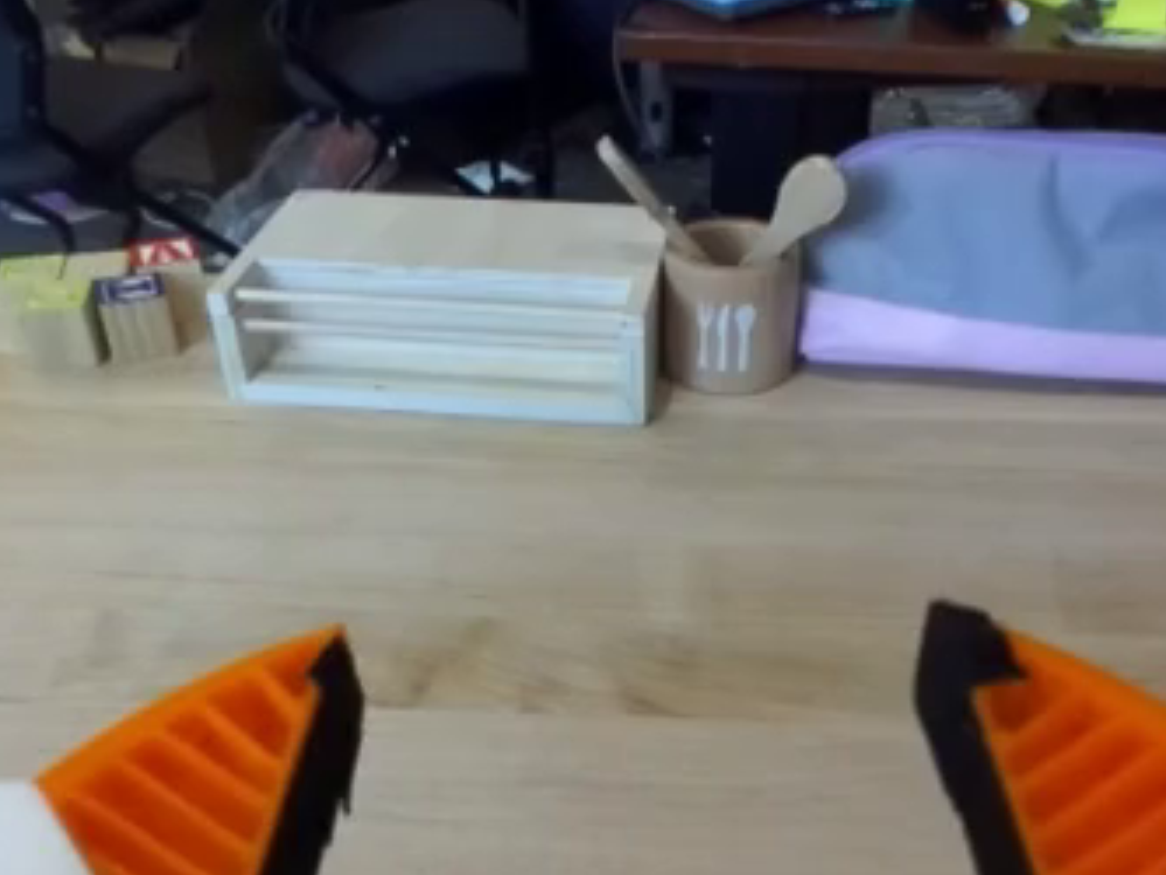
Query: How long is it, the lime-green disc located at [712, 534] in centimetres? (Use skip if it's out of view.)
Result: skip
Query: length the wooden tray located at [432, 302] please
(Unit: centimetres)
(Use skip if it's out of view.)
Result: 19.0
